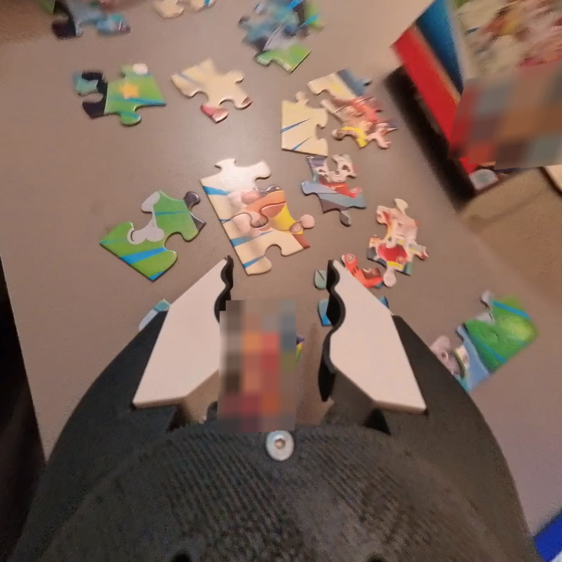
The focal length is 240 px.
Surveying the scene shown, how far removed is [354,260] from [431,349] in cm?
9.7

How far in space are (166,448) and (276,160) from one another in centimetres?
21.8

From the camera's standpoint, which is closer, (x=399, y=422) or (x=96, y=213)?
(x=399, y=422)

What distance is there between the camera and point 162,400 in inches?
2.43

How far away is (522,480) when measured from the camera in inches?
7.22

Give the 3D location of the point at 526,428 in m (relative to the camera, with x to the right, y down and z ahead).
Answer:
(0.203, 0.122, 0.195)

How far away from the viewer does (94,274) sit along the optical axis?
15.9cm

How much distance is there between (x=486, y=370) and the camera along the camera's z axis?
201 mm

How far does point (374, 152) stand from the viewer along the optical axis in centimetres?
23.8

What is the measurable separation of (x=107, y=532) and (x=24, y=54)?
0.32m

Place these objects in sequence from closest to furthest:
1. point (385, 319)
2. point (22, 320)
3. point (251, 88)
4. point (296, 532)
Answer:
1. point (296, 532)
2. point (385, 319)
3. point (22, 320)
4. point (251, 88)

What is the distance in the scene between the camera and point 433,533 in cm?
3.9

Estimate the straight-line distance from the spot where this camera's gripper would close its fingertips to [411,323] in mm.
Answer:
129

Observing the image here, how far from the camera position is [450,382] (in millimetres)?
67

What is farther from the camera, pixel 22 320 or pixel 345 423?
pixel 22 320

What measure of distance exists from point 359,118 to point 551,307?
26.9 centimetres

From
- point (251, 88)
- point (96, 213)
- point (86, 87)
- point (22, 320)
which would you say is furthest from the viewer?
point (251, 88)

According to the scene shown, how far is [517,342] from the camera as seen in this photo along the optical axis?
0.21 metres

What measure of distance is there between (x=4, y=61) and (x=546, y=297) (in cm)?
51.6

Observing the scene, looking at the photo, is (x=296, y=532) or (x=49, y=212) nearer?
(x=296, y=532)

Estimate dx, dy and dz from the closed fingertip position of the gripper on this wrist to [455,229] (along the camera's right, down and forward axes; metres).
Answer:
(0.173, -0.037, 0.081)

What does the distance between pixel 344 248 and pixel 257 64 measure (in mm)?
206

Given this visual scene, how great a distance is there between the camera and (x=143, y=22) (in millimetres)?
219

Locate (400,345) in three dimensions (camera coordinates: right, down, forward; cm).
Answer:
(3.9, 2.1, 7.8)

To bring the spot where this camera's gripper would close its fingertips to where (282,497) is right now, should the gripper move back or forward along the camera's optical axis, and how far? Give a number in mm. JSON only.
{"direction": "back", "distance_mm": 110}

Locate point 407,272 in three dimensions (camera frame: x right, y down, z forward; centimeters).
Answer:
(11.2, -0.7, 20.9)

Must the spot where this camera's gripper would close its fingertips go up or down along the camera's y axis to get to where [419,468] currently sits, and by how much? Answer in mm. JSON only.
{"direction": "down", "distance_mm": 51}
